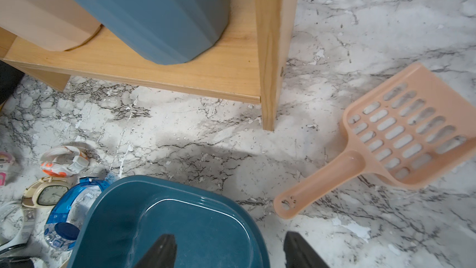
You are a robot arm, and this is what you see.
How far do I need to slide sideways to line up with the blue watch at <61, 233>, in centimeters? Answer in JSON. Use signs: + is right. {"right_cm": -19}
Left or right: where is the cream watch at <43, 194> relative to the jaws? Answer in JSON. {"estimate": "left"}
What's the camera's distance to the blue watch at <61, 233>, in centimeters? Answer in JSON. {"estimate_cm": 21}
